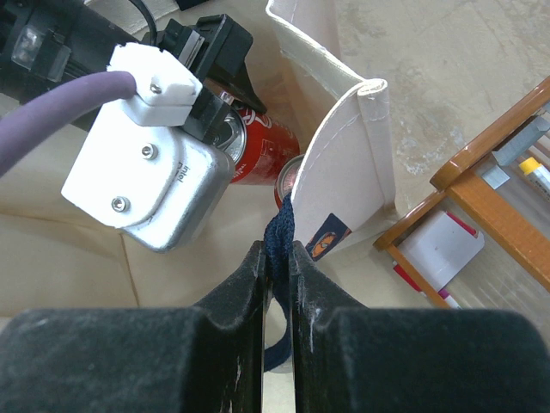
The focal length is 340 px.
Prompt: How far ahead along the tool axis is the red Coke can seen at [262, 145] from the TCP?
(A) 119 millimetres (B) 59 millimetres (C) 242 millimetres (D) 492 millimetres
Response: A

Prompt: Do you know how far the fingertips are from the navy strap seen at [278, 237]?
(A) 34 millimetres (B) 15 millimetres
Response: B

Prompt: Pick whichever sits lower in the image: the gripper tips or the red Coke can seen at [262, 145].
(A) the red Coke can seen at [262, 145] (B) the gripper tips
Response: B

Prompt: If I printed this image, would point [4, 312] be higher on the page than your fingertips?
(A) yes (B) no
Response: B

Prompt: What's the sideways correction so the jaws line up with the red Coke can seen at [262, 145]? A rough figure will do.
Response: 13 millimetres to the left

